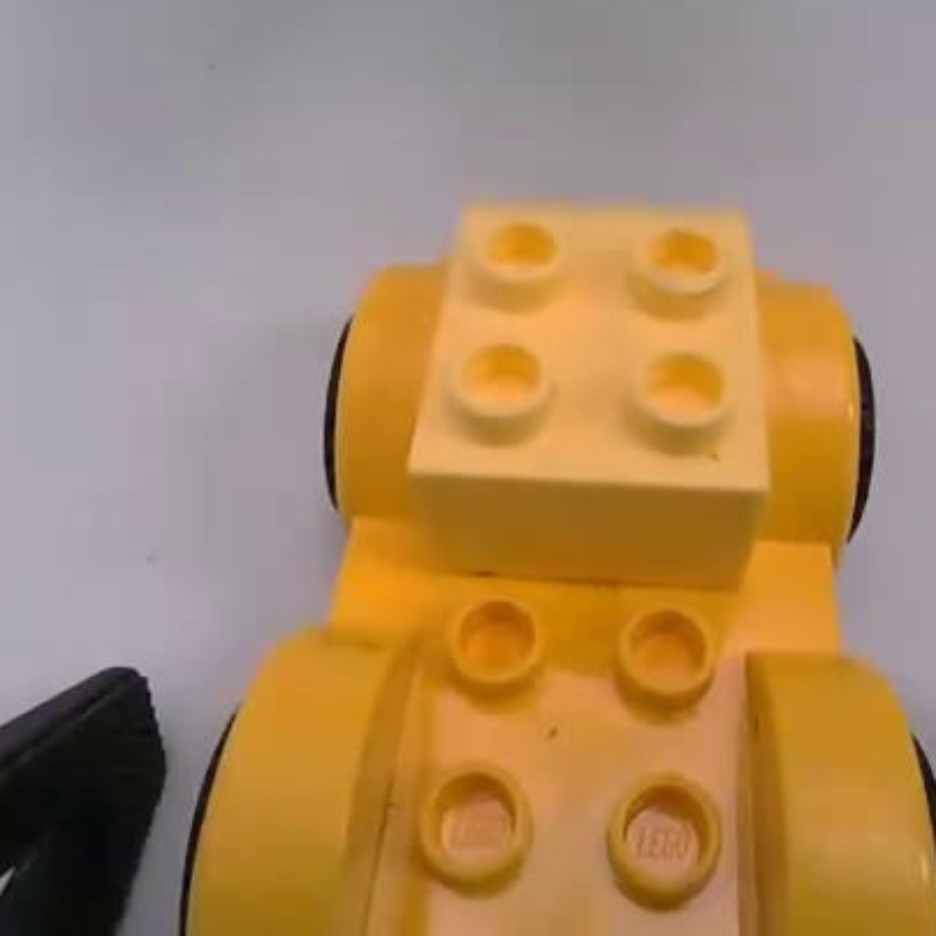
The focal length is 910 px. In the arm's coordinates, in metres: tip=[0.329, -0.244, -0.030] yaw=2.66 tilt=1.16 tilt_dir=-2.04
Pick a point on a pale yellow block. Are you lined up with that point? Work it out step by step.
Pale yellow block: pixel (587, 522)
Where the gripper would land if it went straight down: (596, 717)
Error right in the picture ≈ 0.000 m
Error up in the picture ≈ 0.010 m
Picture right, in the arm's axes = (cos(yaw), sin(yaw)) = (cos(2.66), sin(2.66)) = (-0.886, 0.463)
Picture up, in the arm's axes = (-sin(yaw), cos(yaw)) = (-0.463, -0.886)
Move = error right × picture right + error up × picture up = 0.000 × (-0.886, 0.463) + 0.010 × (-0.463, -0.886) = (-0.005, -0.009) m
Goal = tip + move = (0.329, -0.244) + (-0.005, -0.009) = (0.324, -0.253) m
Length of the move = √((-0.005)² + (-0.009)²) = 0.010 m
Lined up (within 0.02 m)? 0.010 < 0.02, so yes
